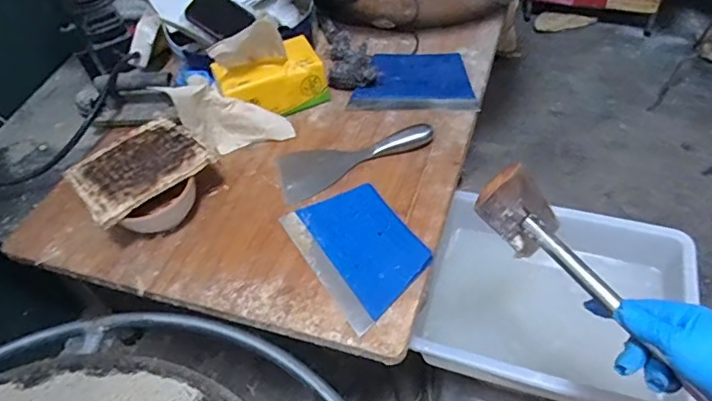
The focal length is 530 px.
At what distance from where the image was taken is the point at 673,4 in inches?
69.06

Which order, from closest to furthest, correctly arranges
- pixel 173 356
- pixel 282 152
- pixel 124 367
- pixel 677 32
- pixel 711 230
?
1. pixel 124 367
2. pixel 282 152
3. pixel 173 356
4. pixel 711 230
5. pixel 677 32

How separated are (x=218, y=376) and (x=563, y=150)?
1.065m

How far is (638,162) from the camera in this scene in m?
1.415

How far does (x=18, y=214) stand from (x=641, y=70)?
68.54 inches

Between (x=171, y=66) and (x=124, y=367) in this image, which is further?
(x=171, y=66)

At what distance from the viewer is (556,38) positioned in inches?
71.92

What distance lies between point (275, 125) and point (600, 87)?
123.6 centimetres

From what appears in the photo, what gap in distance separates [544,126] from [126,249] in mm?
1216

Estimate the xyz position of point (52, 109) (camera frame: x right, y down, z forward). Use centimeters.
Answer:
(-53.8, -16.2, 94.0)

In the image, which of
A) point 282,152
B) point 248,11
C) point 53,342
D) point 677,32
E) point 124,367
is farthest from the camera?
point 677,32

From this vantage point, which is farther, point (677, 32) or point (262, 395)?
point (677, 32)

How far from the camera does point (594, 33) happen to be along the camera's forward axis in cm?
181.9

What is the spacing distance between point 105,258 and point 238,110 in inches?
10.49

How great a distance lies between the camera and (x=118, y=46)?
967mm

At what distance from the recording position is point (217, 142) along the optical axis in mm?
791

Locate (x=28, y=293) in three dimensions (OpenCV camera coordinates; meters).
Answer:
(-0.655, 0.187, 1.064)

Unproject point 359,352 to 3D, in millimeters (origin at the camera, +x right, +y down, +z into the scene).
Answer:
(4, 161, 563)

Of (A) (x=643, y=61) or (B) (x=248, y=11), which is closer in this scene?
(B) (x=248, y=11)

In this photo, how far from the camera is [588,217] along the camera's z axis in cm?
79.1

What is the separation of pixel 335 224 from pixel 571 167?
99.6 centimetres

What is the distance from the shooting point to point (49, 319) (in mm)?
1097

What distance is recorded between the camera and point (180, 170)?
666mm
